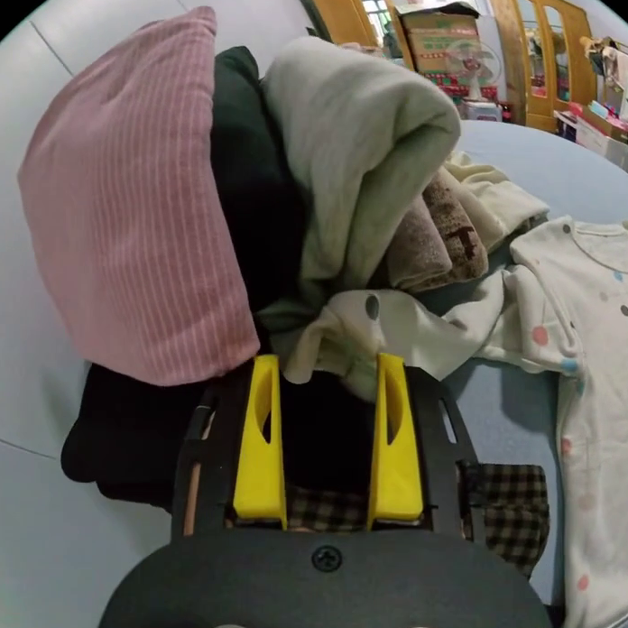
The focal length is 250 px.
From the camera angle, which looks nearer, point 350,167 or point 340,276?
point 350,167

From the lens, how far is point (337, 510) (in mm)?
143

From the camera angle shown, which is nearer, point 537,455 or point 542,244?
point 537,455

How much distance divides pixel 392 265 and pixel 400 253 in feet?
0.03

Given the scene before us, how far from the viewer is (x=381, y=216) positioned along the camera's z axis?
0.14m

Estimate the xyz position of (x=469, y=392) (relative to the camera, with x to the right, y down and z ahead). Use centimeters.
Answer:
(18.8, 8.8, 26.2)

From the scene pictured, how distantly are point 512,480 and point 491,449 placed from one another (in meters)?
0.07

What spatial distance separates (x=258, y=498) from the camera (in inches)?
2.24

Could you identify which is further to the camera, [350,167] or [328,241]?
[328,241]

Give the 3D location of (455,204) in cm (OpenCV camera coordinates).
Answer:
(11.5, -9.6, 18.7)

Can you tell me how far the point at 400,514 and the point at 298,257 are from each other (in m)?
0.17

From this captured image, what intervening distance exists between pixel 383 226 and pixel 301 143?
2.68 inches

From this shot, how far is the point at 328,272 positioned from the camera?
7.63 inches

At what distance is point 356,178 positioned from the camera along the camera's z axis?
123 millimetres

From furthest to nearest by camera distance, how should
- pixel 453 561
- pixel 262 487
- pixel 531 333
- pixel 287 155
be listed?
pixel 531 333 → pixel 287 155 → pixel 262 487 → pixel 453 561

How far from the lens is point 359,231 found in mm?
158

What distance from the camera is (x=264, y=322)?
9.24 inches

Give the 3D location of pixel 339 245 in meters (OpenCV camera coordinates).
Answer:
(0.017, -0.046, 0.169)

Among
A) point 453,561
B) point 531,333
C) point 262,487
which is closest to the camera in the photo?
point 453,561

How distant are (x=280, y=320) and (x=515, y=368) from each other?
28.8 cm

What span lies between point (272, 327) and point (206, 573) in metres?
0.21

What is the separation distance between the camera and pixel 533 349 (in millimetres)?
228

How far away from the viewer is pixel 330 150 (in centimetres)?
11.9
